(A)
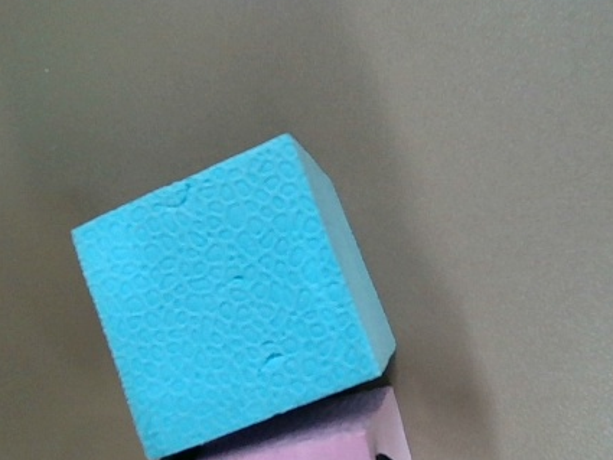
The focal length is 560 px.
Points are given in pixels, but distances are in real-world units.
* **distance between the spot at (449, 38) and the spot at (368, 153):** 4.5 cm
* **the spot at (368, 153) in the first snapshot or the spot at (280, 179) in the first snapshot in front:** The spot at (280, 179) in the first snapshot
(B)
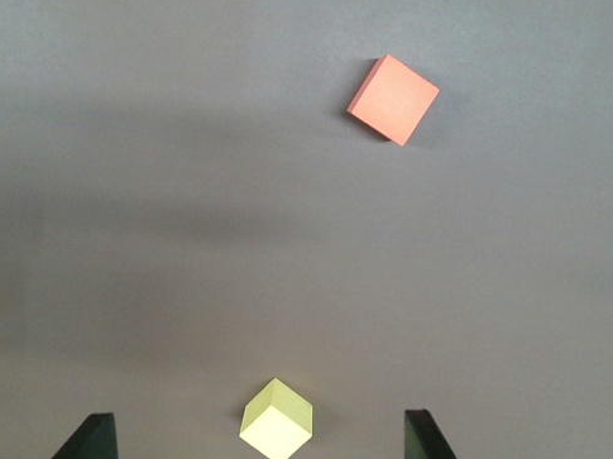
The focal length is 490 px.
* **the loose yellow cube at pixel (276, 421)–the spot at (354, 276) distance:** 19.1 cm
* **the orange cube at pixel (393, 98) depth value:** 45.9 cm
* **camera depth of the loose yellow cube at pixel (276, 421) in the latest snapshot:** 55.8 cm
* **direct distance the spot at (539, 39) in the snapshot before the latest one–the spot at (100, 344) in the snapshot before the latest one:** 18.2 cm
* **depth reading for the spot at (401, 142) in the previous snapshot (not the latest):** 18.4 cm
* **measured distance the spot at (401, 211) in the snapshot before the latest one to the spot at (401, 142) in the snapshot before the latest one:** 2.3 cm
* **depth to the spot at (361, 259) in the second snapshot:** 56.6 cm
